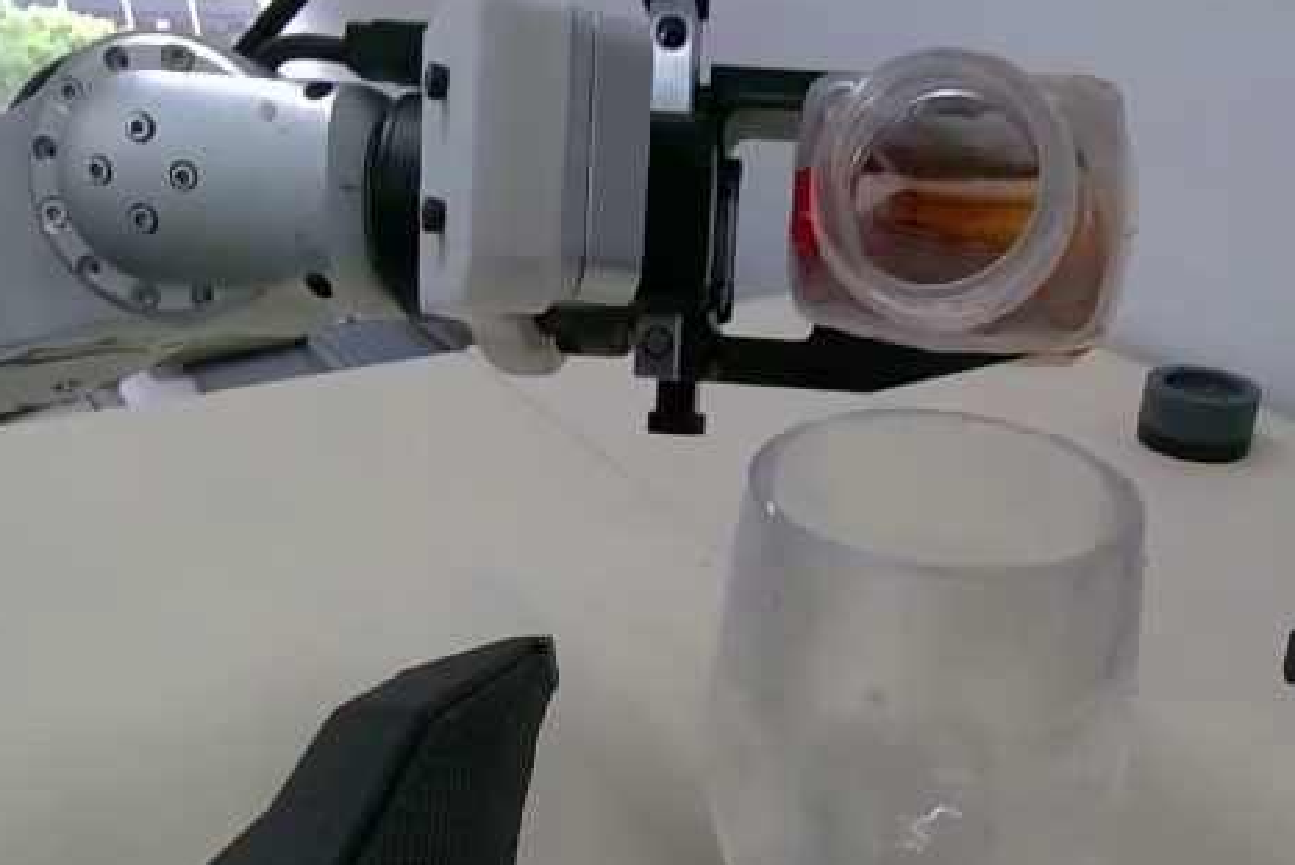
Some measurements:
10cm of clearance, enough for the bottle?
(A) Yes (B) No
(A)
